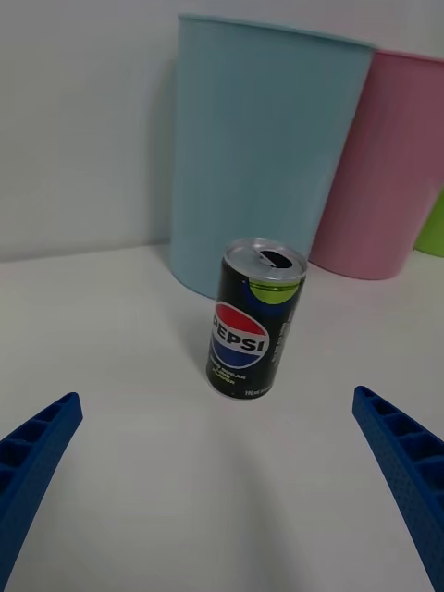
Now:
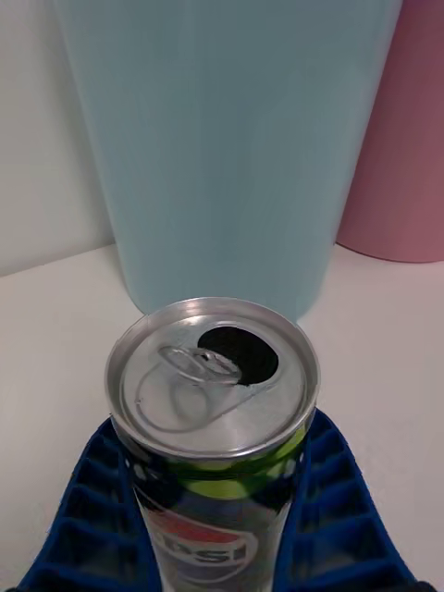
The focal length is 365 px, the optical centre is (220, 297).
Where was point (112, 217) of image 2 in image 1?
[178, 219]
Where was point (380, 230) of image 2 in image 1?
[338, 254]
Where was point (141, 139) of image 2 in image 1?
[215, 174]
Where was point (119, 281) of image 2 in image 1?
[165, 266]
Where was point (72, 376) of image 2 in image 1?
[141, 311]
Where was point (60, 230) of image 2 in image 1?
[127, 229]
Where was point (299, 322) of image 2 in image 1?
hidden
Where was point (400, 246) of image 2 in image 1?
[350, 266]
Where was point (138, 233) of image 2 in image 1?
[197, 227]
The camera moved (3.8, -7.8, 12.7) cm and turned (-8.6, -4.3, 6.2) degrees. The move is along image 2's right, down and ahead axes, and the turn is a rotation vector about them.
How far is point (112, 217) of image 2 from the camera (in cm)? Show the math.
Match in image 1: (178, 219)
Lens distortion: small
Corrected for the turn = (178, 219) rotated by (8.6, 4.3, -6.2) degrees = (193, 164)
Parallax in x = 193 - 112 = 81 px
Pixels from centre = 193 - 220 = -27 px
Depth = (focal length × move right - pixels from centre × move ahead) / parallax = (365 × 3.8 - (-27) × 12.7) / 81 = (1387 - (-342.9)) / 81 = 1729.9 / 81 = 21.4 cm
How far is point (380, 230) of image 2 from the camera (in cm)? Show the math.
Match in image 1: (338, 254)
Lens distortion: small
Corrected for the turn = (338, 254) rotated by (8.6, 4.3, -6.2) degrees = (365, 180)
Parallax in y = 180 - 230 = -50 px
Pixels from centre = 180 - 297 = -117 px
Depth = (focal length × move down - pixels from centre × move ahead) / parallax = (365 × (-7.8) - (-117) × 12.7) / (-50) = (-2847 - (-1485.9)) / (-50) = -1361.1 / (-50) = 27.2 cm
